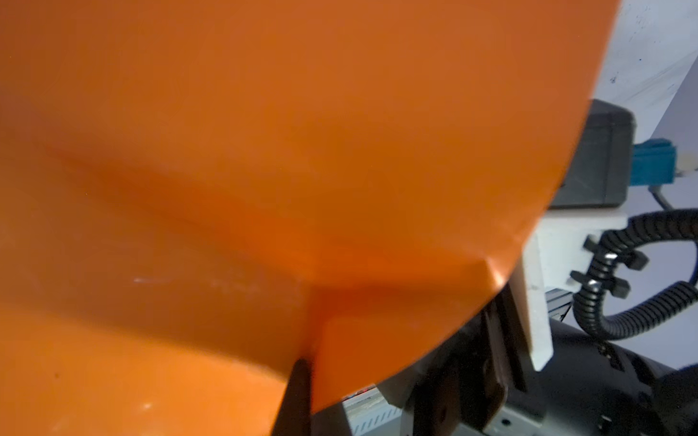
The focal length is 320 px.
How far does the surface at [687, 86] lie from the point of view of this shot, in centimetres? A rough figure will do. Say it as you would aloud.
Answer:
Forty-eight centimetres.
How much distance separates the camera from the surface at [639, 15], in centimetres? A rough figure will do. Say it as you would aloud.
Answer:
Thirty-three centimetres.
Depth of the surface at [574, 252] from the viewer, in centimetres? A rough figure will do. Say it as you would aloud.
Answer:
Fourteen centimetres.
How far does the camera sit from the surface at [532, 408], in centimetres? A rough figure will do. Say it as you would aloud.
Answer:
Twelve centimetres.
Who's closer to the camera, the surface at [624, 165] or the surface at [607, 413]?
Answer:
The surface at [624, 165].
Tell me the distance from the camera to the surface at [580, 293]. I need it in centimetres. A rough figure will do. Say it as you would aloud.
Answer:
Fifteen centimetres.
